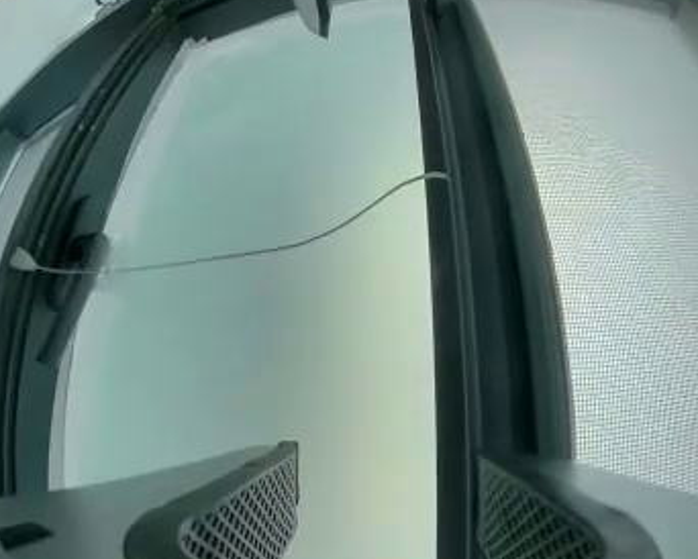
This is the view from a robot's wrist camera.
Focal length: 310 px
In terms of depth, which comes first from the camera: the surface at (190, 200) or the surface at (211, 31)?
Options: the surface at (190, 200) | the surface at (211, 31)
the surface at (190, 200)
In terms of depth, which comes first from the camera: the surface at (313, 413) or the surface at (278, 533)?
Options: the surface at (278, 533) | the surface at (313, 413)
the surface at (278, 533)
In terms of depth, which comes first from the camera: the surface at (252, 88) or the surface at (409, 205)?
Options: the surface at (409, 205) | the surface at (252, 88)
the surface at (409, 205)
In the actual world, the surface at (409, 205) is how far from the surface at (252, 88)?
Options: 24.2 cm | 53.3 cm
24.2 cm
